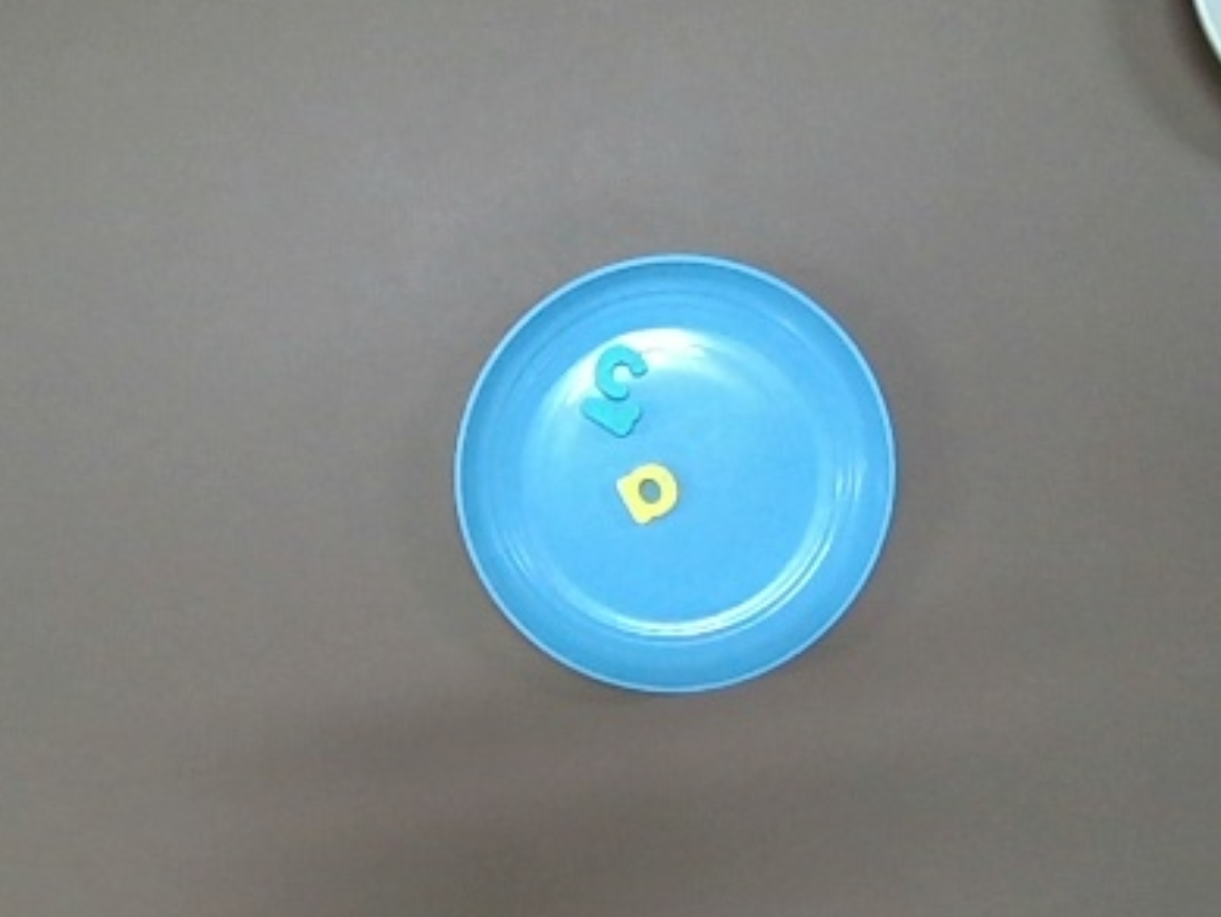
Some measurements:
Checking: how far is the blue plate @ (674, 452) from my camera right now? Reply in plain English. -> Along the camera's viewing axis, the blue plate @ (674, 452) is 564 mm out.
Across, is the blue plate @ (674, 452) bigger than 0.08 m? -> yes
